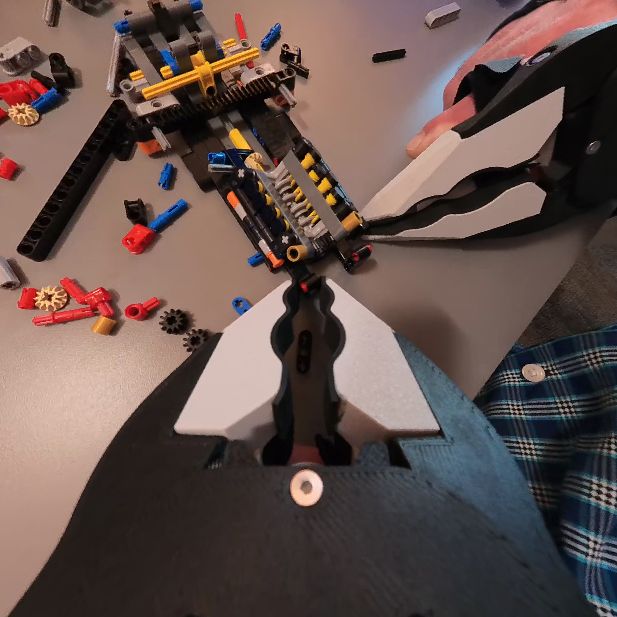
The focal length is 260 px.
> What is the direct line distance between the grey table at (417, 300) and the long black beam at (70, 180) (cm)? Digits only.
20.8
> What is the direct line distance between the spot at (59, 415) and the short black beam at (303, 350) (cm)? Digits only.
11.7
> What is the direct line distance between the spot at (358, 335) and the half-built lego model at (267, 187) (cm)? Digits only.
9.1
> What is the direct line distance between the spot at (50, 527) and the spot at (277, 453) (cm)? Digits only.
9.8
